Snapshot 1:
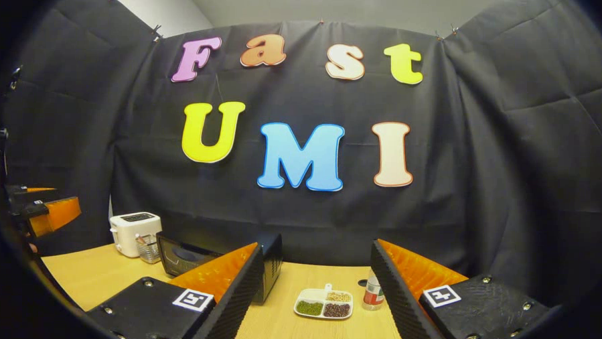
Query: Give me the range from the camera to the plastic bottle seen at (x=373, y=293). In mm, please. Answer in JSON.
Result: {"estimate_mm": 434}
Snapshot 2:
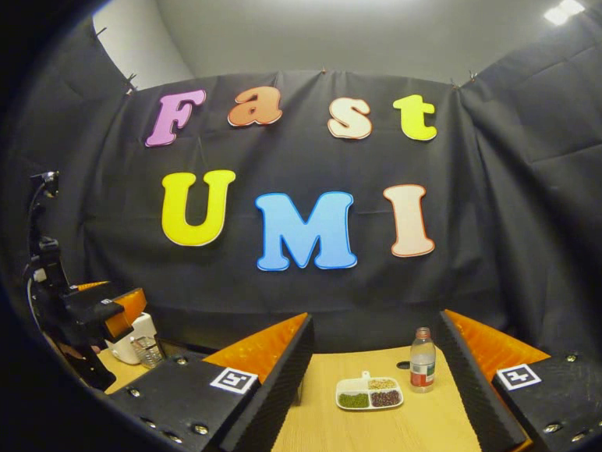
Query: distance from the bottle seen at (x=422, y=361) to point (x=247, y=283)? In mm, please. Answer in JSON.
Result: {"estimate_mm": 616}
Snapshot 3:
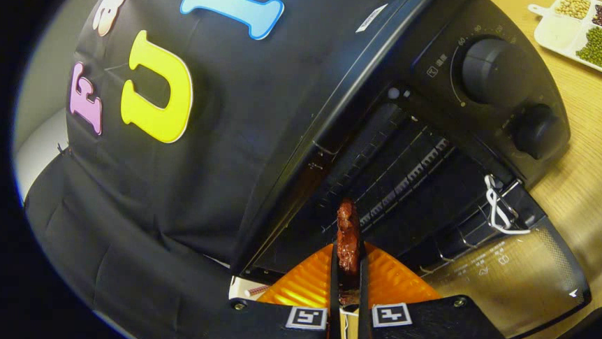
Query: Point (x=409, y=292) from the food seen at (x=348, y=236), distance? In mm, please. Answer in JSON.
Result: {"estimate_mm": 50}
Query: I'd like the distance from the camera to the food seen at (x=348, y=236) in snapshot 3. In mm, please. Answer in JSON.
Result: {"estimate_mm": 117}
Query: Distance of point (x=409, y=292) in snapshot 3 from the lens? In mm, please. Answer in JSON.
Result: {"estimate_mm": 73}
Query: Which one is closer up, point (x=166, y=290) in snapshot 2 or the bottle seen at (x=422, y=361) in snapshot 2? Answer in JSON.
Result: {"estimate": "bottle seen at (x=422, y=361) in snapshot 2"}
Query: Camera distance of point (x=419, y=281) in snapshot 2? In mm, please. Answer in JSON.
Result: {"estimate_mm": 769}
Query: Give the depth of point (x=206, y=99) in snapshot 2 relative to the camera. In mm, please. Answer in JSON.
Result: {"estimate_mm": 962}
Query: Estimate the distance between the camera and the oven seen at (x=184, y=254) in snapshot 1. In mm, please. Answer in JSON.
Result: {"estimate_mm": 471}
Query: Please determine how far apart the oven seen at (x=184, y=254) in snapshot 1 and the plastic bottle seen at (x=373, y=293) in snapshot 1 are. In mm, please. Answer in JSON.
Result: {"estimate_mm": 495}
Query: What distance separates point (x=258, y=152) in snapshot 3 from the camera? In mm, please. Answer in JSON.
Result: {"estimate_mm": 579}
